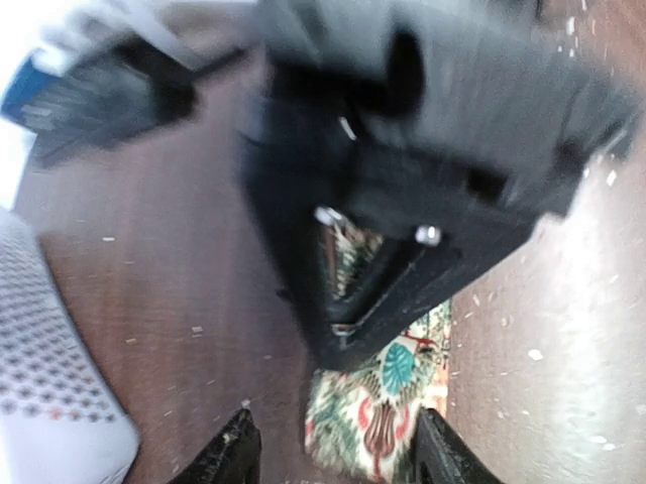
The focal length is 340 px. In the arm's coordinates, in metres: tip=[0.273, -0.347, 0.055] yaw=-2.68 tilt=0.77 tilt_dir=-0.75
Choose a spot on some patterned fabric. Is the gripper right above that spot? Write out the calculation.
Patterned fabric: pixel (361, 412)
Where the gripper would land: (348, 416)
Gap right in the picture ~ 0.004 m
Gap up in the picture ~ 0.001 m
Picture right, in the arm's axes = (cos(yaw), sin(yaw)) = (cos(-2.68), sin(-2.68)) = (-0.895, -0.445)
Picture up, in the arm's axes = (-sin(yaw), cos(yaw)) = (0.445, -0.895)
Move = gap right * picture right + gap up * picture up = 0.004 * (-0.895, -0.445) + 0.001 * (0.445, -0.895) = (-0.003, -0.003) m
Target = tip + move = (0.273, -0.347) + (-0.003, -0.003) = (0.270, -0.350) m
Length of the move = sqrt((-0.003)**2 + (-0.003)**2) = 0.004 m
Lined up (within 0.02 m)? 0.004 < 0.02, so yes
